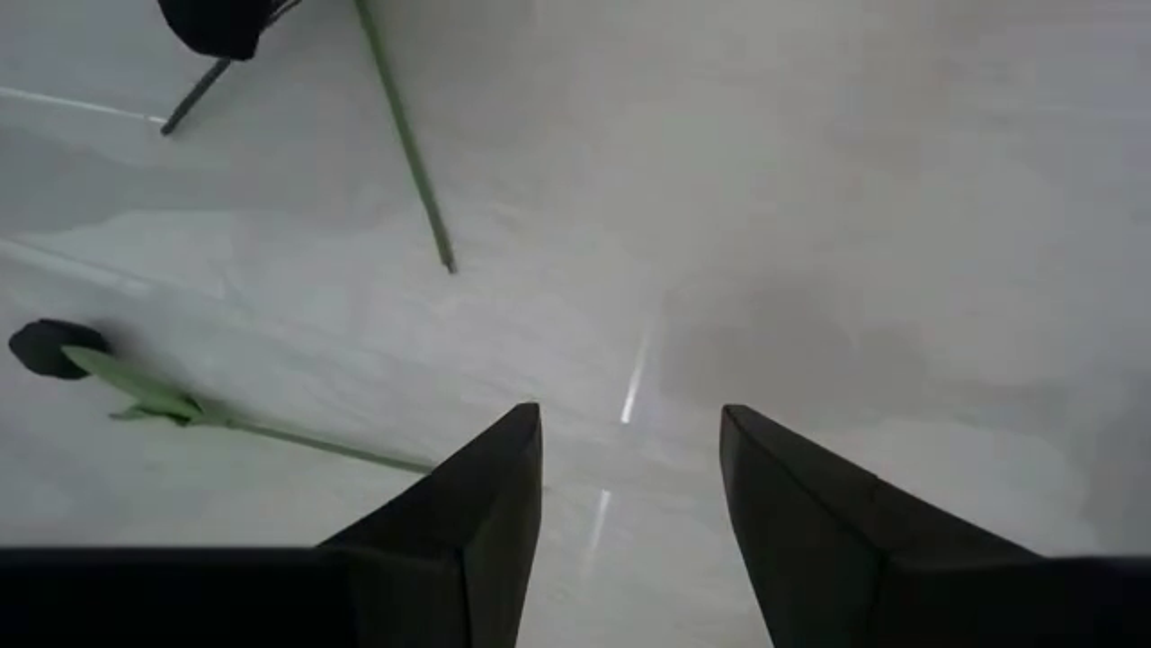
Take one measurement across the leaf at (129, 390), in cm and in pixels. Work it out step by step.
Actual size ≈ 7.6 cm
Edges: (74, 363), (190, 421)
Apparent size = √((190 - 74)² + (421 - 363)²) = 130 px
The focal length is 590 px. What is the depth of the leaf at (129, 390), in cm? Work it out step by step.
Distance = focal length × actual size / apparent size = 590 × 7.6 / 130 = 34.5 cm
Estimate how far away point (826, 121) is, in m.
0.221
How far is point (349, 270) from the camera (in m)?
0.296
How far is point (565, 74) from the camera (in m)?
0.254
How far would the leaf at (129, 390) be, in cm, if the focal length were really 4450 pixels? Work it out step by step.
Distance = focal length × actual size / apparent size = 4450 × 7.6 / 130 = 260.2 cm
